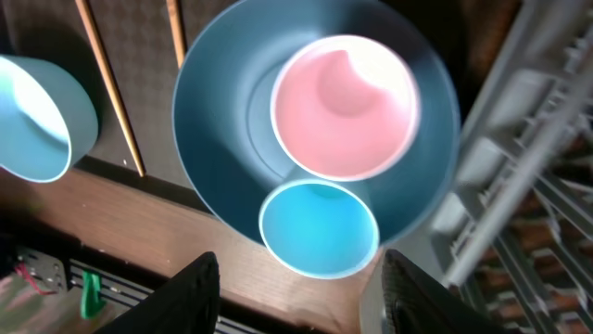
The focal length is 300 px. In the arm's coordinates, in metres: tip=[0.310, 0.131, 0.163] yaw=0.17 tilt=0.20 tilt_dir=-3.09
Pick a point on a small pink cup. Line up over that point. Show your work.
Small pink cup: pixel (346, 98)
Going straight down, the gripper lands at: (323, 168)
Offset right in the picture ≈ 0.009 m
Offset up in the picture ≈ 0.026 m
Picture right, in the arm's axes = (cos(yaw), sin(yaw)) = (cos(0.17), sin(0.17)) = (0.986, 0.169)
Picture up, in the arm's axes = (-sin(yaw), cos(yaw)) = (-0.169, 0.986)
Move = offset right * picture right + offset up * picture up = 0.009 * (0.986, 0.169) + 0.026 * (-0.169, 0.986) = (0.004, 0.027) m
Target = tip + move = (0.310, 0.131) + (0.004, 0.027) = (0.314, 0.158) m
Distance to move = sqrt(0.004^2 + 0.027^2) = 0.027 m
Lined up before the move (within 0.02 m)? 0.027 >= 0.02, so no
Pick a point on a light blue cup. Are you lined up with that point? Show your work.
Light blue cup: pixel (48, 115)
Going straight down, the gripper lands at: (323, 168)
Offset right in the picture ≈ -0.295 m
Offset up in the picture ≈ -0.006 m, after correcting for the viewing angle (in raw pixels, the point is above the landing spot)
Picture right, in the arm's axes = (cos(yaw), sin(yaw)) = (cos(0.17), sin(0.17)) = (0.986, 0.169)
Picture up, in the arm's axes = (-sin(yaw), cos(yaw)) = (-0.169, 0.986)
Move = offset right * picture right + offset up * picture up = -0.295 * (0.986, 0.169) + (-0.006) * (-0.169, 0.986) = (-0.290, -0.056) m
Target = tip + move = (0.310, 0.131) + (-0.290, -0.056) = (0.020, 0.075) m
Distance to move = sqrt((-0.290)^2 + (-0.056)^2) = 0.295 m
Lined up (within 0.02 m)? 0.295 >= 0.02, so no
